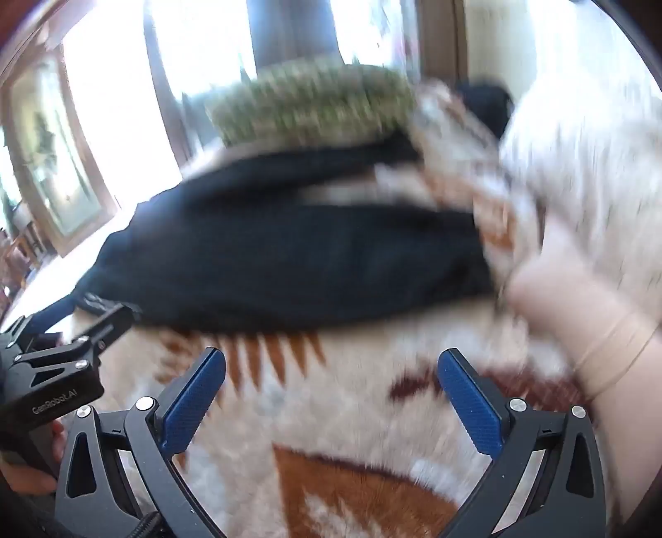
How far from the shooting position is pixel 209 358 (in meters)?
0.096

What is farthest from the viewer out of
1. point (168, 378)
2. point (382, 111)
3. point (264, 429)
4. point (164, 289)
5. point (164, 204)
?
point (382, 111)

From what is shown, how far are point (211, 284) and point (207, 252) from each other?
0.159ft

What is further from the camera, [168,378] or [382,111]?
[382,111]

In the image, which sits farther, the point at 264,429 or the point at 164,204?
the point at 164,204

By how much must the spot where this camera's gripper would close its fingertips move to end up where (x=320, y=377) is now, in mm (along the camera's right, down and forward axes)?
(-7, 36, 45)

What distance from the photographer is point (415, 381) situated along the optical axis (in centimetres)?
16.3

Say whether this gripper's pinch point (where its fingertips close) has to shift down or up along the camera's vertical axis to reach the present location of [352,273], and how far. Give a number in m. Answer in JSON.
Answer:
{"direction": "up", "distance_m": 0.039}

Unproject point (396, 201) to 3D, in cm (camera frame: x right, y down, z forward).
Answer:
(7.9, -8.7, 28.0)

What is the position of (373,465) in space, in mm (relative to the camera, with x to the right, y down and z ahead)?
(29, 120, 127)

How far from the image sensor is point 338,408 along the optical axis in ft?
0.516

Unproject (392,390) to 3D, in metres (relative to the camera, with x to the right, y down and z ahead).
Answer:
(0.044, 0.079, 0.161)

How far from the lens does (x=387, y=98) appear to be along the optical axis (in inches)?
17.25

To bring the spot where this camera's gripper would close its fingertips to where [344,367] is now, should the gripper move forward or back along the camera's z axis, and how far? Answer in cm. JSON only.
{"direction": "forward", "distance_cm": 4.8}

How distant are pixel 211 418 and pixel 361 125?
1.848 feet

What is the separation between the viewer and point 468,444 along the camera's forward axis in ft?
0.413

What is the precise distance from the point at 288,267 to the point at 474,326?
17.6 cm

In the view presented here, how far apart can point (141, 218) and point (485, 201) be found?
50.0 centimetres

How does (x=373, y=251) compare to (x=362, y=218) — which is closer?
(x=373, y=251)

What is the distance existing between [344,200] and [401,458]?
277mm

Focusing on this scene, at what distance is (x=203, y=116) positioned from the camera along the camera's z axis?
106.9cm

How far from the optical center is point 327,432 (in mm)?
146

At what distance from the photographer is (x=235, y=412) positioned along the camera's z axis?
0.160 metres

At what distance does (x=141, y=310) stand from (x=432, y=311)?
283 mm

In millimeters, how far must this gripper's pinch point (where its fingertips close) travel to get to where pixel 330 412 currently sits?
62

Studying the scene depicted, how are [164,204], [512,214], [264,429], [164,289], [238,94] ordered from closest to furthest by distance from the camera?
[264,429]
[164,289]
[512,214]
[164,204]
[238,94]

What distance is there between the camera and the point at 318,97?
0.445 m
